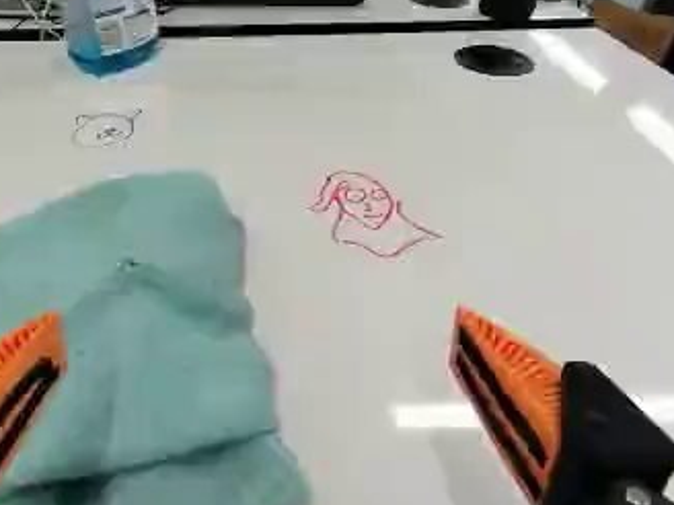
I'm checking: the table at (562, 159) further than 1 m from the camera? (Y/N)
N
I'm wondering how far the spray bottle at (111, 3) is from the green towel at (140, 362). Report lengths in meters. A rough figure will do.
0.42 m
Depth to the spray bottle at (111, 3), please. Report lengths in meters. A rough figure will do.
0.47 m
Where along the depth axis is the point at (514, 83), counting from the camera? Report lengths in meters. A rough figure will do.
0.57 m
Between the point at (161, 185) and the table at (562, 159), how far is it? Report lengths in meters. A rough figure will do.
0.35 m
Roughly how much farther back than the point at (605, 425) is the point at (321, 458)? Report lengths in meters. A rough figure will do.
0.11 m
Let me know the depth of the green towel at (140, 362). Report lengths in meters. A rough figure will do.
0.23 m
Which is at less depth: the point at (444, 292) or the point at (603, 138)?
the point at (444, 292)
